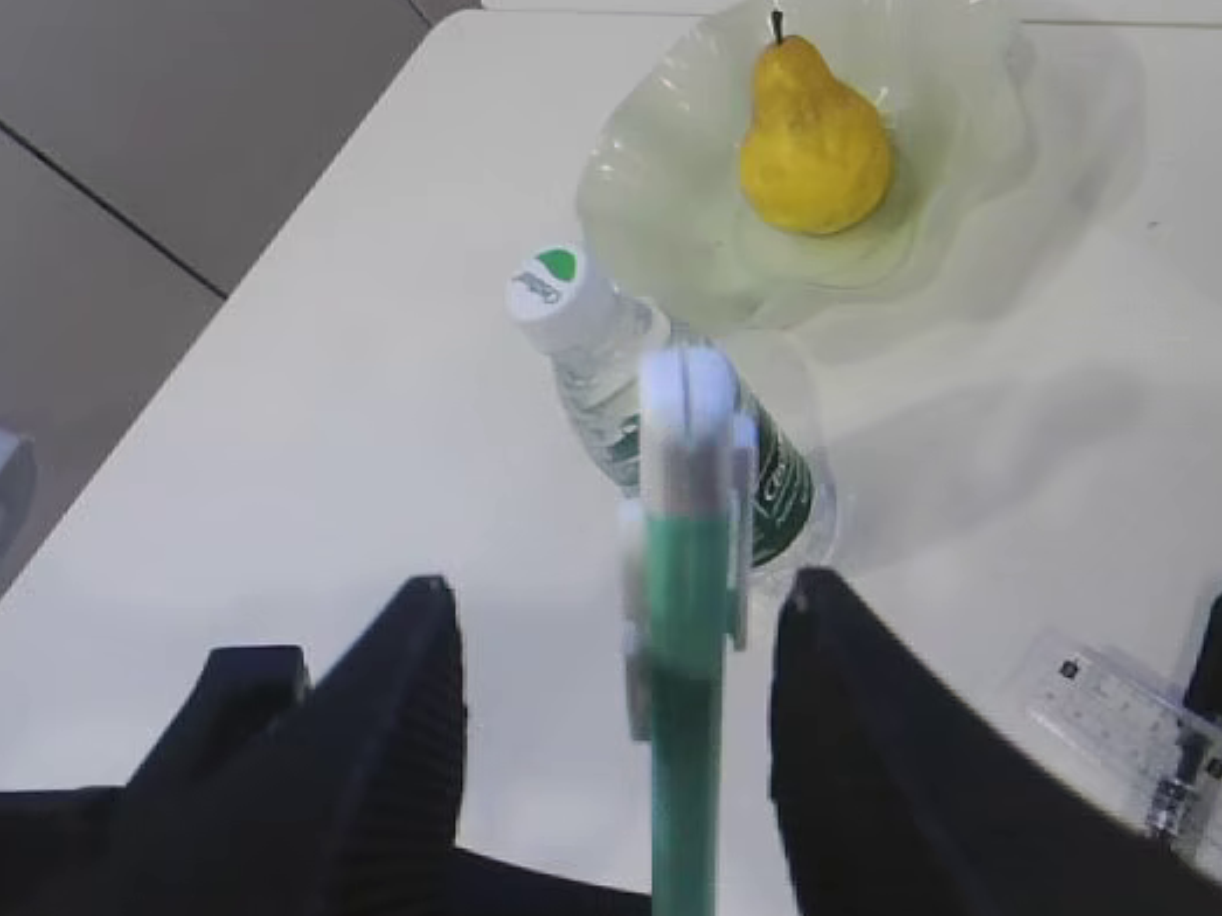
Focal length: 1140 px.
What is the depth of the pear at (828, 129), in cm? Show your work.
Physical span ≈ 6.1 cm
Edge pixels: (753, 117), (886, 139)
Apparent span = √((886 - 753)² + (139 - 117)²) = 135 px
Distance from the camera = focal length · physical span / apparent span = 1140 · 6.1 / 135 = 51.5 cm
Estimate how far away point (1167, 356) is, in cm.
43.3
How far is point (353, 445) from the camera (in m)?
0.666
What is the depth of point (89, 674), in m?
0.681
